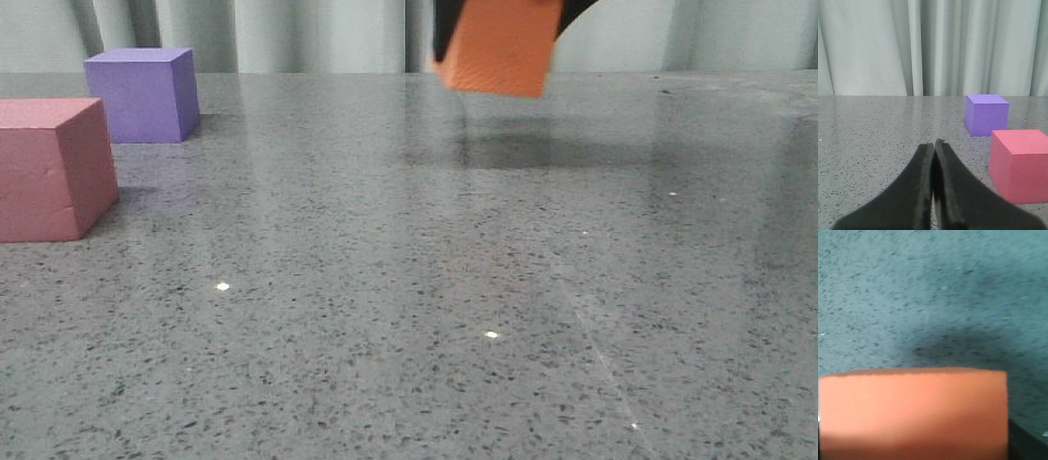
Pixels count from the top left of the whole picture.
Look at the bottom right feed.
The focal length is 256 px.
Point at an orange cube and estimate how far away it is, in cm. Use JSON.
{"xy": [913, 420], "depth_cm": 7.5}
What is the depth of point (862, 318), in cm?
20.1
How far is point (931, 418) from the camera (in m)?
0.075
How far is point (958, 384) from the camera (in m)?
0.078
